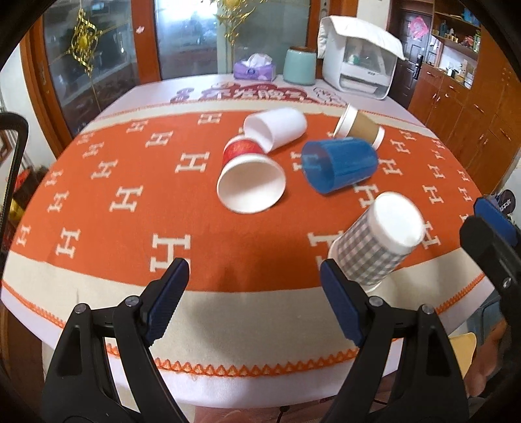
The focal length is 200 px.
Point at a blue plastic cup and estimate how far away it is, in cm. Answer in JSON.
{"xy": [335, 165], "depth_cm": 21.7}
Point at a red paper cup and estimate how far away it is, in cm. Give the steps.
Pixel: (252, 182)
Endpoints: (221, 202), (267, 156)
Span in pixels = sqrt((267 - 221)^2 + (202 - 156)^2) = 65 px
Real span ≈ 7.0 cm
Depth = focal length * real span / span in pixels = 200 * 7.0 / 65 = 21.5 cm
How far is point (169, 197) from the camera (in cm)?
24.6
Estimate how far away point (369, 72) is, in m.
0.51
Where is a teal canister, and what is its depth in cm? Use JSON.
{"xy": [301, 59], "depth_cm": 51.8}
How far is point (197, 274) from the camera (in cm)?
18.5
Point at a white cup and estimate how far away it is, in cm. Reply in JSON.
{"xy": [274, 128], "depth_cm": 27.5}
